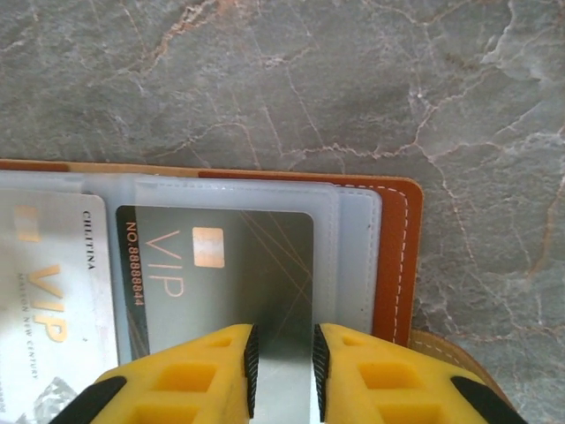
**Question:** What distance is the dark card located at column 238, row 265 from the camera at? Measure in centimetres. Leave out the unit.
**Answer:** 9.0

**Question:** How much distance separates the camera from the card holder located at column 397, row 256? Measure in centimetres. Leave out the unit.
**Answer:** 8.6

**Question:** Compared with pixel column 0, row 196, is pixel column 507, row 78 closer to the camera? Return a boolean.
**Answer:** true

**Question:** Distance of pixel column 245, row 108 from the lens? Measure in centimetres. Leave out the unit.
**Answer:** 9.1

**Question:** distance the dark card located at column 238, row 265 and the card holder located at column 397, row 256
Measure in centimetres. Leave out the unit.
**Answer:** 4.0

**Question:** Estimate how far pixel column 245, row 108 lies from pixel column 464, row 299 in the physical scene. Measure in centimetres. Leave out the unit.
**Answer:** 7.6

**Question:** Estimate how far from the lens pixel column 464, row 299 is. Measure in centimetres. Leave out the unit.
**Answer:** 8.9

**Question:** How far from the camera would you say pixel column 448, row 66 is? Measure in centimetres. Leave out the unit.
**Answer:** 7.9

